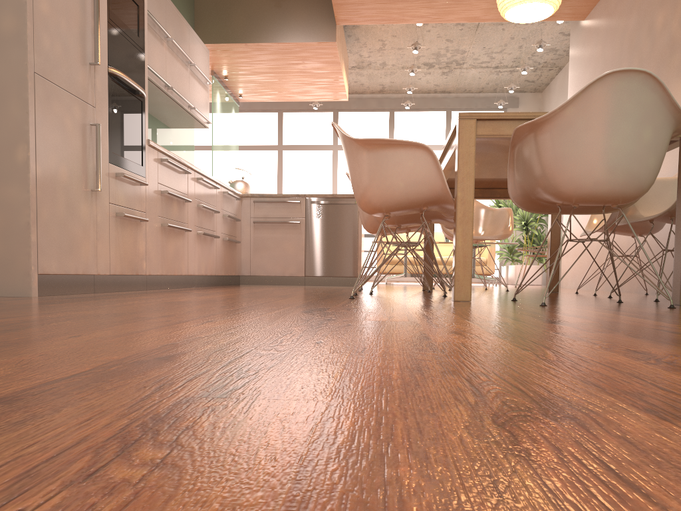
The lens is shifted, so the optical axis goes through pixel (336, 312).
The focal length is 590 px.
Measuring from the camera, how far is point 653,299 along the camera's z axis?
319 centimetres

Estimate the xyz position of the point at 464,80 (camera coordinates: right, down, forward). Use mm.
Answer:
(2148, -3884, 9816)

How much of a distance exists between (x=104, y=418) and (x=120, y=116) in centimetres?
309

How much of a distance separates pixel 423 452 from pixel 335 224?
5.46 metres

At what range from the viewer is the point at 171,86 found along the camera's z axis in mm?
4643

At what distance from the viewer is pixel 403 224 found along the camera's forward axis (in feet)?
11.5

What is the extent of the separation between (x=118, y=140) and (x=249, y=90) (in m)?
5.36

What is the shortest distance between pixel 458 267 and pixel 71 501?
7.87 ft

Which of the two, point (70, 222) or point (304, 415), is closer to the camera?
point (304, 415)

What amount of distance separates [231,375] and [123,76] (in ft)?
9.70

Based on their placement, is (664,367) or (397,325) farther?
(397,325)

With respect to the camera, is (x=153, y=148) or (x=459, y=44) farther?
(x=459, y=44)

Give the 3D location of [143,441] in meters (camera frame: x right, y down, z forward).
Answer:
(-0.12, 0.08, 0.37)

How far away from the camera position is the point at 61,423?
1.34 ft

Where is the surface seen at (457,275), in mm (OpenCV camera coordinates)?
(531, -160, 2562)

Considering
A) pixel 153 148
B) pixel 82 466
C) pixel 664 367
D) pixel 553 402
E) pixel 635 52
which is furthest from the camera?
pixel 635 52

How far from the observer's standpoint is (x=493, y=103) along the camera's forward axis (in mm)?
10441

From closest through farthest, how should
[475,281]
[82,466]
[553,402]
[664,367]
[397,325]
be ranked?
[82,466], [553,402], [664,367], [397,325], [475,281]

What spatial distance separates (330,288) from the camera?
4.81 m

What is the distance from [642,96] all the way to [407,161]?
0.95 meters

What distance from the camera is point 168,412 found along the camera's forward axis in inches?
17.5

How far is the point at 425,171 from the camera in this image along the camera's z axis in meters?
2.64

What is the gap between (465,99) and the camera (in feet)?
34.4
